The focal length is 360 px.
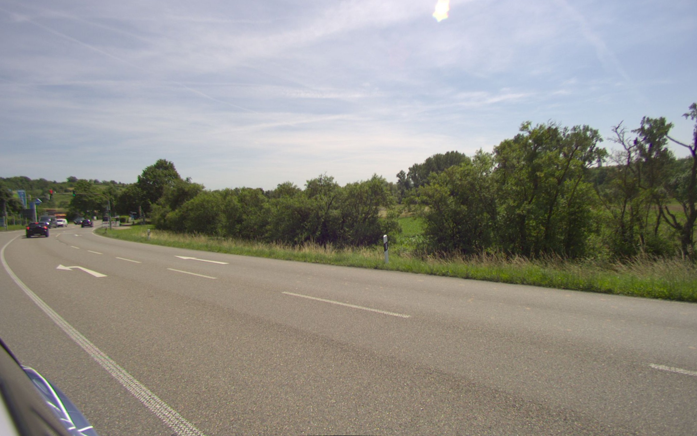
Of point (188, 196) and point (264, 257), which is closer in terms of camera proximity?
point (264, 257)

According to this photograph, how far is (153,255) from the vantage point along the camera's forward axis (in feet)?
56.3

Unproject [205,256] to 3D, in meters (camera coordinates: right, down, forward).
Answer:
(-6.31, 1.78, 16.64)

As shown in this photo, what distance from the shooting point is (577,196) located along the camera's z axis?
15.0 meters

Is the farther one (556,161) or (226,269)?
(556,161)

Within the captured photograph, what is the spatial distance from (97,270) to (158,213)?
58.4m

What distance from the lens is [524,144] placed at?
15966mm

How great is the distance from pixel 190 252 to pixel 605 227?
19658mm

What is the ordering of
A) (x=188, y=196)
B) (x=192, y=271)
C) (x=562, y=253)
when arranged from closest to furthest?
(x=192, y=271) < (x=562, y=253) < (x=188, y=196)

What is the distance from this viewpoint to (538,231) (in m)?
15.5

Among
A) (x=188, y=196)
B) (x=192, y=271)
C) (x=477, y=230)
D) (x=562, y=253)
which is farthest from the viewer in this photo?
(x=188, y=196)

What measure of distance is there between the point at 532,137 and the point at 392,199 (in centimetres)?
841

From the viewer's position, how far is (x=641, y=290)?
6.96 metres

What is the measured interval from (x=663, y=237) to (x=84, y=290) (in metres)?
17.1

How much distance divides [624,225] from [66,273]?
18.9m

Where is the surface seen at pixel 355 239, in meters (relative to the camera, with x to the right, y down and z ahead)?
(0.75, 1.31, 21.80)

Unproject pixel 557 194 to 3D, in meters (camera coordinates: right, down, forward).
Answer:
(8.70, -0.88, 14.71)

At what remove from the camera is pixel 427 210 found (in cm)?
1791

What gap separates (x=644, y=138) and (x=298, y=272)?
12381 mm

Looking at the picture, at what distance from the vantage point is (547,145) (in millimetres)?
15738

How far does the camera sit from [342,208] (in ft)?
72.0

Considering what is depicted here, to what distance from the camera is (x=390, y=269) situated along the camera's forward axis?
1080 cm

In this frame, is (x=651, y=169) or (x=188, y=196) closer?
(x=651, y=169)
